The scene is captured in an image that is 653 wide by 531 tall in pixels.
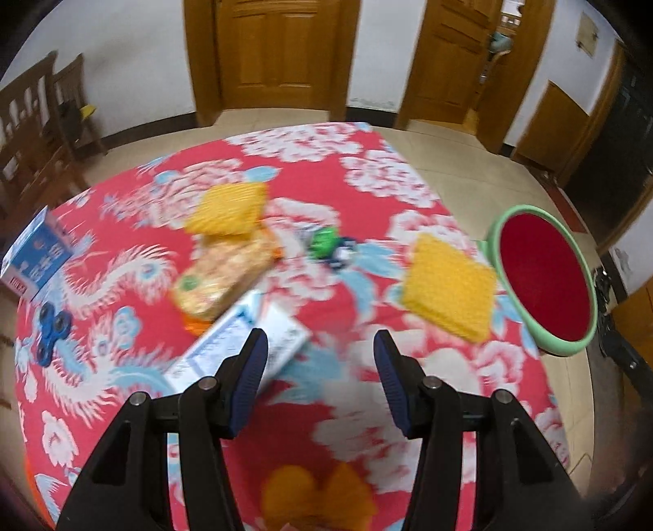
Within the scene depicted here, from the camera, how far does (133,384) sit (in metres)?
0.134

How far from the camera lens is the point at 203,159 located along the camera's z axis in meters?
0.272

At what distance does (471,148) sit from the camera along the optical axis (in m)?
1.542

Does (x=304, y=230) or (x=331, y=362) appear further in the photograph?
(x=304, y=230)

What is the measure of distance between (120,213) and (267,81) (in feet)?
5.514

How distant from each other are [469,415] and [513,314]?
0.601 ft

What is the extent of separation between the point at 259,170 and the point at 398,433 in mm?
283

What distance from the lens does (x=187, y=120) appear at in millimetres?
1298

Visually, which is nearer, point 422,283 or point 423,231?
point 422,283

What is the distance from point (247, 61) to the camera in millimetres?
1199

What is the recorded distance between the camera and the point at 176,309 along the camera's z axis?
0.558 ft

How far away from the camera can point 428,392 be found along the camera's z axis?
7.1 centimetres

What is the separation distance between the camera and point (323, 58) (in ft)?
3.933

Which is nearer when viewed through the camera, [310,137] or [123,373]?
[123,373]

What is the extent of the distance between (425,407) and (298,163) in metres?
0.275

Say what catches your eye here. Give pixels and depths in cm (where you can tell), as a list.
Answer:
- white-and-blue box (241, 347)
- bin (563, 347)
- snack packet (225, 277): 16.5 cm
- red floral tablecloth (367, 171): 27.6 cm
- blue box (36, 253)
- blue fidget spinner (53, 331)

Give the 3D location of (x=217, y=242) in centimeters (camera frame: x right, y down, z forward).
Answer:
(-8.2, -2.1, 18.1)

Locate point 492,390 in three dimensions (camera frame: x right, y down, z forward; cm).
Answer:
(13.5, 9.7, 15.1)
